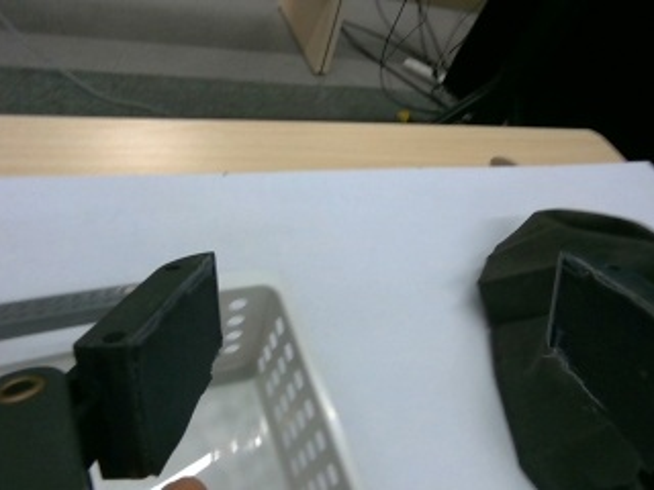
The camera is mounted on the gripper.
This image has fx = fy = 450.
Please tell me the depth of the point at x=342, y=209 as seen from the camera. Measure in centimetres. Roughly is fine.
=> 40 centimetres.
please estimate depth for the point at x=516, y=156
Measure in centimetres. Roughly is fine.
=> 57 centimetres.
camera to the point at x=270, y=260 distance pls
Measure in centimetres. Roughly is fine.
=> 34 centimetres.
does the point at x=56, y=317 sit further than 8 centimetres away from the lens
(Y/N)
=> Y.
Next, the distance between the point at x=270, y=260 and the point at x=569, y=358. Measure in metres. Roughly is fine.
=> 0.27 metres.
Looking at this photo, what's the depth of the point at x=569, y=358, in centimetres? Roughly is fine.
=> 9 centimetres.
